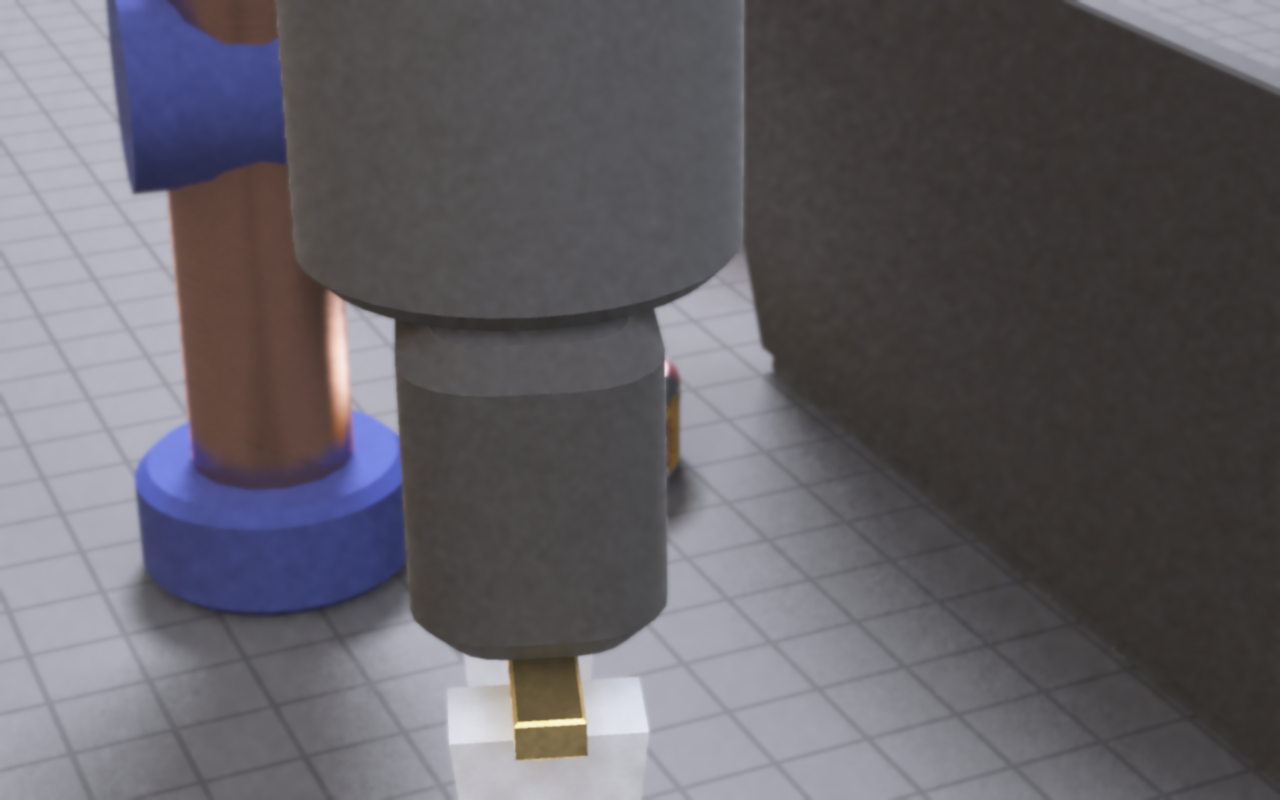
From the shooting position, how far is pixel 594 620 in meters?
0.326

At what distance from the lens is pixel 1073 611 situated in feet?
2.285

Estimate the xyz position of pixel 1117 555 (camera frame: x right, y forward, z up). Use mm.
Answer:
(131, 658, -43)

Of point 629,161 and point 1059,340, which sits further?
point 1059,340

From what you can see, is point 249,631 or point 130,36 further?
point 249,631

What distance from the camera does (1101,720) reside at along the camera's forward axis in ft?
2.130

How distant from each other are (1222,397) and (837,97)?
0.190 metres

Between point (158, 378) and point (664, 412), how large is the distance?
1.843 ft

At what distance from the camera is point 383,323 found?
90.3cm

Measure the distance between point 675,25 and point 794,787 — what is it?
34.8 cm

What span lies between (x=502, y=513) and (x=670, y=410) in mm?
449

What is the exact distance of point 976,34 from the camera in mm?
626

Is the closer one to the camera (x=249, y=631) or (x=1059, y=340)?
(x=1059, y=340)

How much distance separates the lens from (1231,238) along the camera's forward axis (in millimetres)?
548

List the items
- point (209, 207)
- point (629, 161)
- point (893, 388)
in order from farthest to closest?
point (893, 388) → point (209, 207) → point (629, 161)

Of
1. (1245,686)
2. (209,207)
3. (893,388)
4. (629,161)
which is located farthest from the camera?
(893,388)

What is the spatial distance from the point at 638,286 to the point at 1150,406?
320mm

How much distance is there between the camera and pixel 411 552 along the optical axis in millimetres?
329

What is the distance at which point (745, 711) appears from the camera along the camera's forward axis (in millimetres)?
654

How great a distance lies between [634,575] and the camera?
32.6 cm

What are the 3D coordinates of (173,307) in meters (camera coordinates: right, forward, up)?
(-0.179, 0.918, 0.036)

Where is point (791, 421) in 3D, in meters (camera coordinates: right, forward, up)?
(0.052, 0.823, -0.007)

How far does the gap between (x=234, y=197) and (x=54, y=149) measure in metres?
0.458
